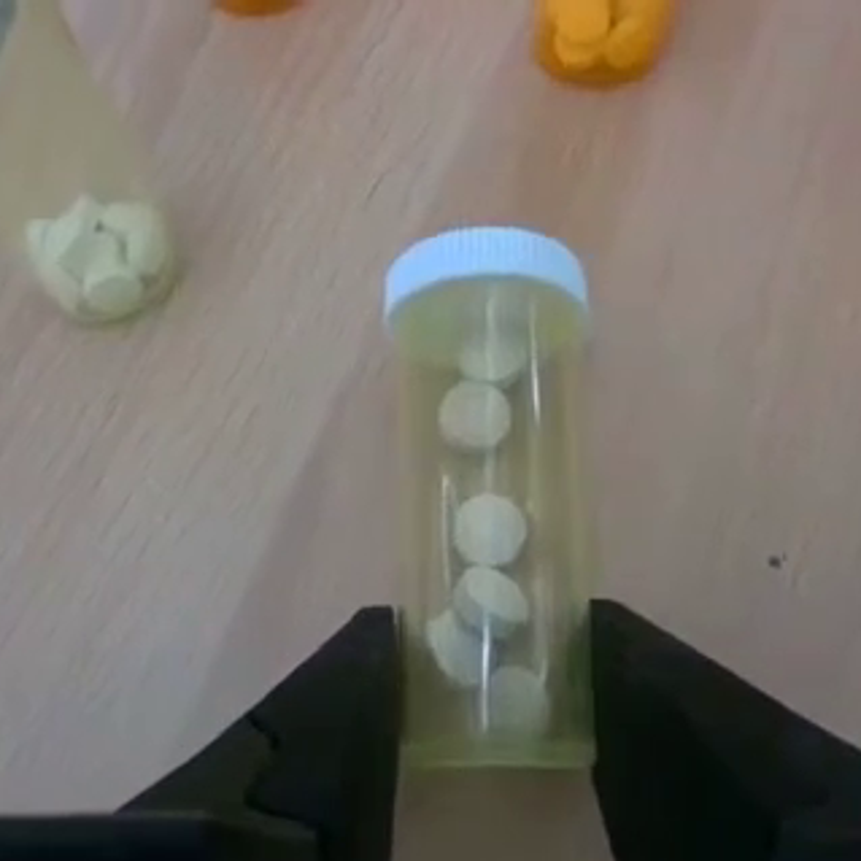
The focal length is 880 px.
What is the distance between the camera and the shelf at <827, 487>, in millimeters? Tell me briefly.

The shelf at <827, 487> lies at roughly 116 millimeters from the camera.

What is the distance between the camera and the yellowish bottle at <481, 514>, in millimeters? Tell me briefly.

The yellowish bottle at <481, 514> lies at roughly 112 millimeters from the camera.

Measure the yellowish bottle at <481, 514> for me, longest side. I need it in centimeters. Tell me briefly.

The physical length of the yellowish bottle at <481, 514> comes to roughly 6.4 centimeters.

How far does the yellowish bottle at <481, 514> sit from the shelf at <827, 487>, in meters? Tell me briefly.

The Euclidean distance from the shelf at <827, 487> to the yellowish bottle at <481, 514> measures 0.047 meters.

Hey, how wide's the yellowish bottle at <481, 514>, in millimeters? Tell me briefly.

The span of the yellowish bottle at <481, 514> from edge to edge is 23 millimeters.

